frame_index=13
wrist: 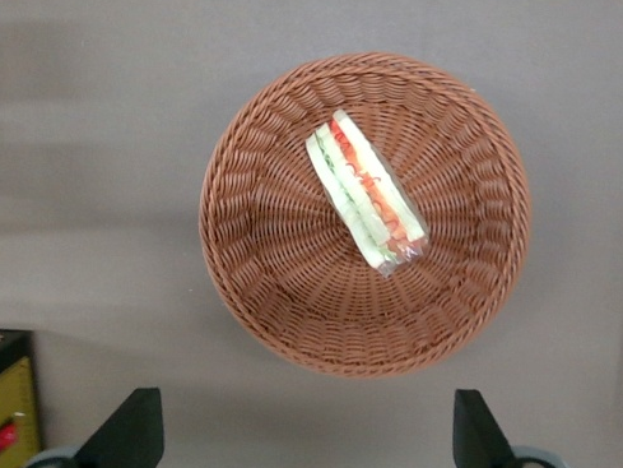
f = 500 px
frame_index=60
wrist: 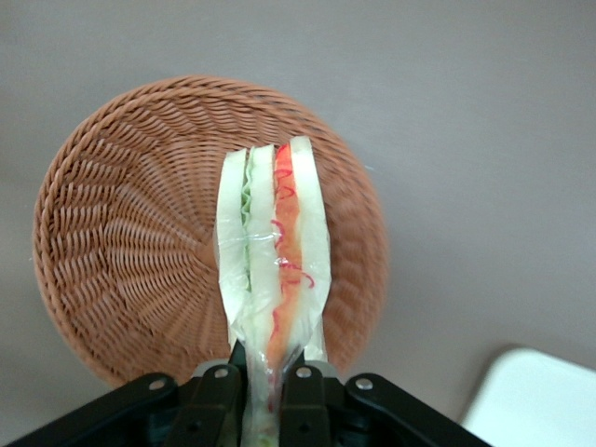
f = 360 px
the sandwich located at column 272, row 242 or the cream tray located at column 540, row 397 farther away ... cream tray
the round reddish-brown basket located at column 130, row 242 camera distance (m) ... 0.339
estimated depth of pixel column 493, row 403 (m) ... 0.368
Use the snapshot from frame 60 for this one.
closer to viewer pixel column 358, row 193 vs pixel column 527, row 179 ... pixel column 358, row 193
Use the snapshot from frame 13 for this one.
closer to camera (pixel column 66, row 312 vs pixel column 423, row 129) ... pixel column 423, row 129
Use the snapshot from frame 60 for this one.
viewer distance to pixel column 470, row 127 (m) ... 0.324
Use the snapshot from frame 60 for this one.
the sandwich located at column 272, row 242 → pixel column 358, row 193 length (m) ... 0.143
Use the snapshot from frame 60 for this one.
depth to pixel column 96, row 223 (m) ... 0.331
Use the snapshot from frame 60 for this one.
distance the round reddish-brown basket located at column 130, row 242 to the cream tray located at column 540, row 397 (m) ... 0.435
